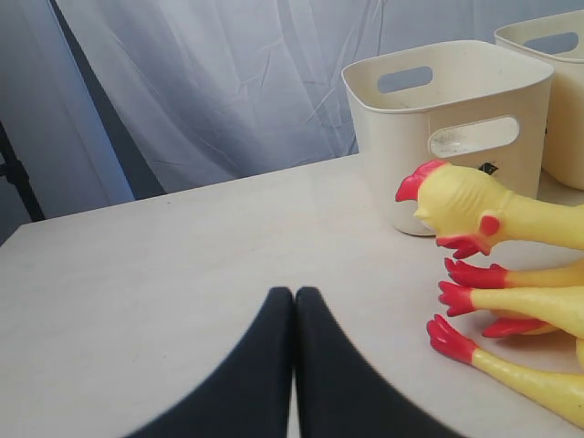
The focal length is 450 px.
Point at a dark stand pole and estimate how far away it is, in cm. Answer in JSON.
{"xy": [31, 205], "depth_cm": 80.0}
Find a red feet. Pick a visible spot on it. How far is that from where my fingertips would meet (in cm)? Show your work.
Where the fingertips would meet: pixel (297, 318), depth ≈ 12.0 cm
Red feet: pixel (447, 341), depth ≈ 32.2 cm
Forward = object depth − fingertip depth = 32.2 − 12.0 = 20.2 cm
Right of the fingertips ≈ 11.0 cm
Down from the fingertips ≈ 7.0 cm
Straight-line distance = √(forward² + right² + down²) = √(20.2² + 11.0² + 7.0²) = 24.0 cm
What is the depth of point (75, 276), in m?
0.546
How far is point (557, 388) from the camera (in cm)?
27.5
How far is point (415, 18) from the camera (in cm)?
73.6
